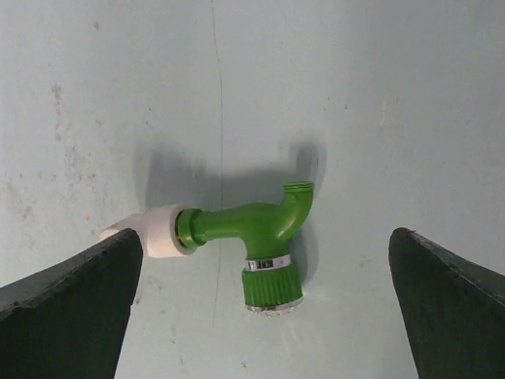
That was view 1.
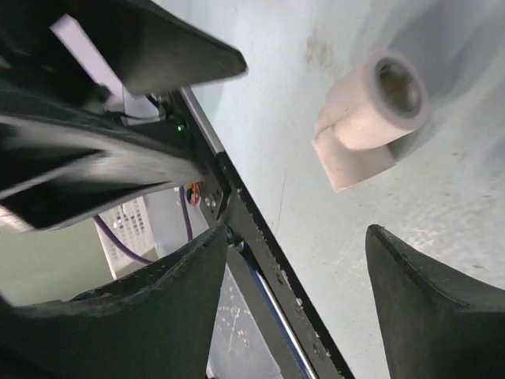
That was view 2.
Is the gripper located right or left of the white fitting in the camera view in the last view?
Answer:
left
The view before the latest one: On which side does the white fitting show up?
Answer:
left
